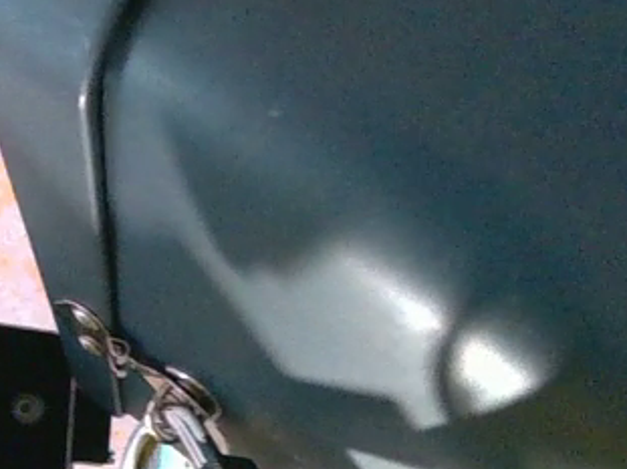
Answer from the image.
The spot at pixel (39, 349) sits 19.6 cm from the camera.
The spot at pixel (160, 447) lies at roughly 12.5 cm from the camera.
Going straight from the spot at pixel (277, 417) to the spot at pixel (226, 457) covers 0.9 cm.
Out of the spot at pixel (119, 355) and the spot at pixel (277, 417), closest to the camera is the spot at pixel (277, 417).
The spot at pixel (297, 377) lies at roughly 10.2 cm from the camera.
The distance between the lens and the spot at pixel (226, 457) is 11.2 cm.
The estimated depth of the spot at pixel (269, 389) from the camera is 10.9 cm.
